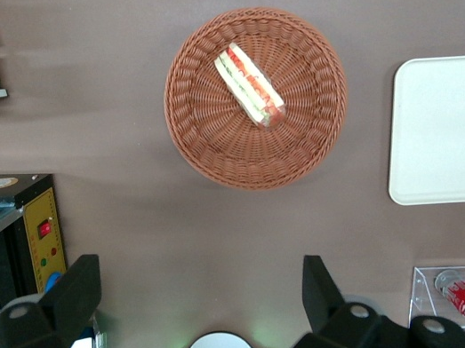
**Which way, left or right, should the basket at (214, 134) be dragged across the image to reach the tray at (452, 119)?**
right

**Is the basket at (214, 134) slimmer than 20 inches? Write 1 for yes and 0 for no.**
1

